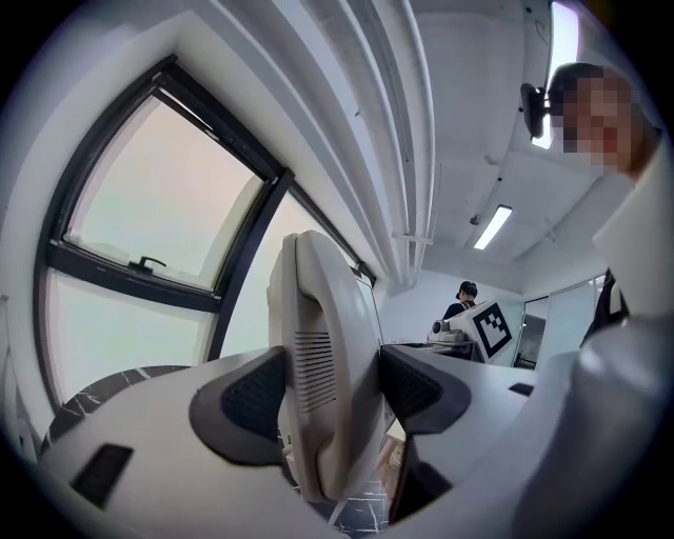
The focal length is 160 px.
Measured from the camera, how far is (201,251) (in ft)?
2.195

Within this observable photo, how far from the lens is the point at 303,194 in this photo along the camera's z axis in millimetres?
1093

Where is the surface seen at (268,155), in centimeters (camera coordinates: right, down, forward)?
(-38.0, -65.8, 75.6)

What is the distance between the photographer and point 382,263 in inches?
88.51

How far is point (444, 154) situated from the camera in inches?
60.17

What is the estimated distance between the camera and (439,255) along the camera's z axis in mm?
3554

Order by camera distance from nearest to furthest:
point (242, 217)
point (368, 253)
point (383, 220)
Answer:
1. point (242, 217)
2. point (383, 220)
3. point (368, 253)

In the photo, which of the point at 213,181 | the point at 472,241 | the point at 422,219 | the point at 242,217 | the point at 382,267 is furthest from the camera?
the point at 472,241

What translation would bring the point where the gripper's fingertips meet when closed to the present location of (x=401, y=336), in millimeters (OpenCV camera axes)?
(1472, 1415, 3089)

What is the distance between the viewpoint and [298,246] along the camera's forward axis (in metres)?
0.106

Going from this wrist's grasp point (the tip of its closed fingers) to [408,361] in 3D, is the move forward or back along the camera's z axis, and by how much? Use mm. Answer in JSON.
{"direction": "back", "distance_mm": 44}

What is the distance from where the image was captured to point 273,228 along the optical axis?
1.024 m

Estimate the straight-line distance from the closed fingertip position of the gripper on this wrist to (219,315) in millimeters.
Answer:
883

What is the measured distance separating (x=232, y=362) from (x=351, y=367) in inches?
2.41

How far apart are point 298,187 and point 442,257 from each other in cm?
385.0

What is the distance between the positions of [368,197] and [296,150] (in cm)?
74.5

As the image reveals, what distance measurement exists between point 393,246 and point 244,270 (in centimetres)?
174.8

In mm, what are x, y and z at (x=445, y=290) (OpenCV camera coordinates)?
(2561, 465, 3206)

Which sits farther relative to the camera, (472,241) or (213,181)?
(472,241)

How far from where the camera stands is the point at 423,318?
10.403ft

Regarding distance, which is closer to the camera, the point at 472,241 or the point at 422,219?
the point at 422,219

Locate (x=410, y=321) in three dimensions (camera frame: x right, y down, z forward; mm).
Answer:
(1685, 1157, 3256)

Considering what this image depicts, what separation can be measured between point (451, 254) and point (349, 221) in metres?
3.524

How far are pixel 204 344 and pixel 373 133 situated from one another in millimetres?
1459

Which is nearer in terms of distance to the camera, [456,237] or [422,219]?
[422,219]

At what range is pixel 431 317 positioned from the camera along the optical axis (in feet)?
10.222

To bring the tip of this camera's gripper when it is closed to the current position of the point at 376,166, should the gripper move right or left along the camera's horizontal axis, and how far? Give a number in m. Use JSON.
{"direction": "right", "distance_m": 0.251}
